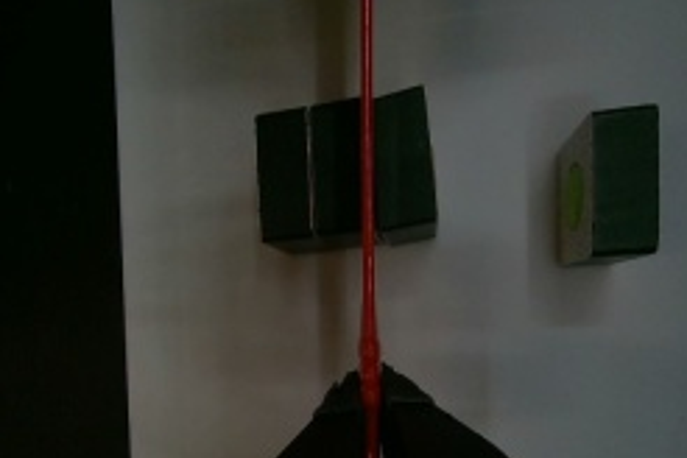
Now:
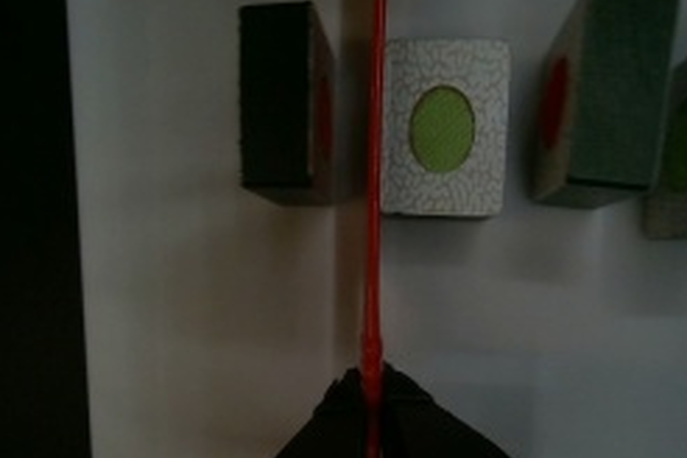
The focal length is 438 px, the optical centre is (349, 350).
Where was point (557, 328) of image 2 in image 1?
[539, 343]
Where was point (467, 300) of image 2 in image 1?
[467, 321]
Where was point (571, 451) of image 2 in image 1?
[554, 444]
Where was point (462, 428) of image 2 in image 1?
on the gripper
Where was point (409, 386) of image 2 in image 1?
on the gripper
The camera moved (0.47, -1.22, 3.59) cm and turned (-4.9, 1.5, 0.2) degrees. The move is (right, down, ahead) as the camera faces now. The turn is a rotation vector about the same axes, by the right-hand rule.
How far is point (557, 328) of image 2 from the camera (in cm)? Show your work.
Match in image 1: (539, 343)
Lens distortion: small
Corrected for the turn = (539, 343) rotated by (4.9, -1.5, -0.2) degrees = (526, 305)
Disparity in x = 526 − 557 = -31 px
Pixels from centre = 526 − 349 = 177 px
Depth = (focal length × move right − pixels from centre × move ahead) / disparity = (438 × 0.47 − 177 × 3.59) / (-31) = (205.86 − 635.43) / (-31) = -429.57 / (-31) = 13.9 cm
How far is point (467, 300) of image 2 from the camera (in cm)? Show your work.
Match in image 1: (467, 321)
Lens distortion: small, but non-square pixels can throw off triangulation
Depth ≈ 14.6 cm
